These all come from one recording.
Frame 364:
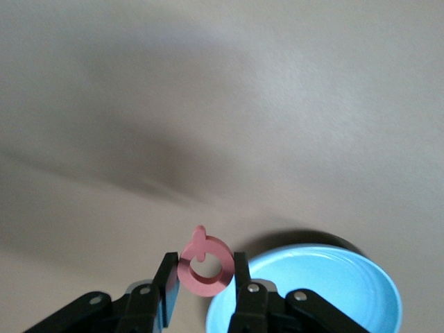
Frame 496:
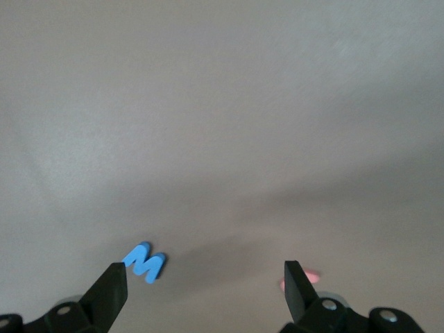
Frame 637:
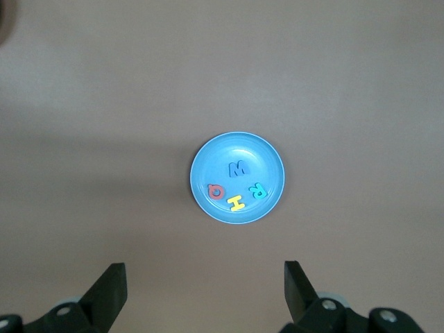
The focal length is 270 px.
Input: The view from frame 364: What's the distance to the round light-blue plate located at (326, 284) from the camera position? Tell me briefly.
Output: 0.276 meters or so.
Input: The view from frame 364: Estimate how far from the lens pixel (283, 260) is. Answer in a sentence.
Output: The depth is 0.264 meters.
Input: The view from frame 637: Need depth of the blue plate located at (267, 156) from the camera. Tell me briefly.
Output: Depth: 0.566 meters.
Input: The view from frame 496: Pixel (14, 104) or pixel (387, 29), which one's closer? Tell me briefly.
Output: Pixel (387, 29), it seems.
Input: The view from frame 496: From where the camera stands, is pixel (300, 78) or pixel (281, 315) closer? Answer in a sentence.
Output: It looks like pixel (300, 78) is nearer.
